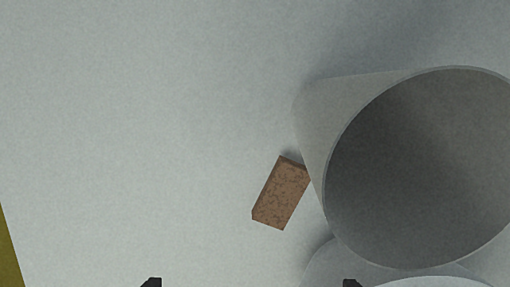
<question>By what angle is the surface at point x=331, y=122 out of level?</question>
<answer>86°</answer>
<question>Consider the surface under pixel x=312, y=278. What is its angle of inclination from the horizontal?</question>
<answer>69°</answer>
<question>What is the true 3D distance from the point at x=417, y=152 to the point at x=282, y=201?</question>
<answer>11.1 centimeters</answer>
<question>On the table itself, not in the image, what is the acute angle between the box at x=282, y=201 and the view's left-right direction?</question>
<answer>66°</answer>
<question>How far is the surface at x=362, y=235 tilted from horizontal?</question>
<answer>86°</answer>
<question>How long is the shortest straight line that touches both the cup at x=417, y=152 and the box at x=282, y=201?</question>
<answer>1.6 centimeters</answer>
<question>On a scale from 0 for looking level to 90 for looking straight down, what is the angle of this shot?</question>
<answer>73°</answer>
